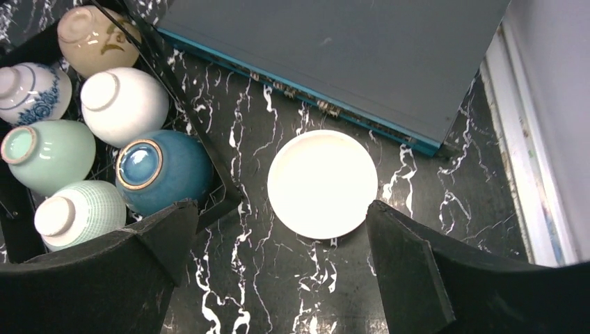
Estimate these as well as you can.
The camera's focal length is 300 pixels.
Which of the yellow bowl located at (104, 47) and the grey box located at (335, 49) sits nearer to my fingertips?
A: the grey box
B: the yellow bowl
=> A
